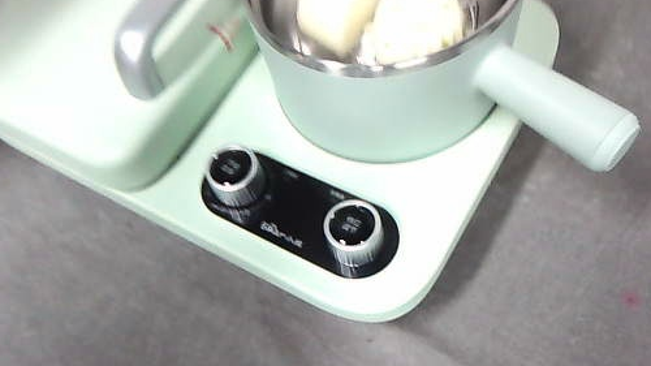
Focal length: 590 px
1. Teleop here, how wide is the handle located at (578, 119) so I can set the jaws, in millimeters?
It's about 30 mm across.
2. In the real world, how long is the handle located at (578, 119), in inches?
It's about 3.3 in long.
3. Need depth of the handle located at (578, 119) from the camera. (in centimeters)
28.3 cm, roughly.
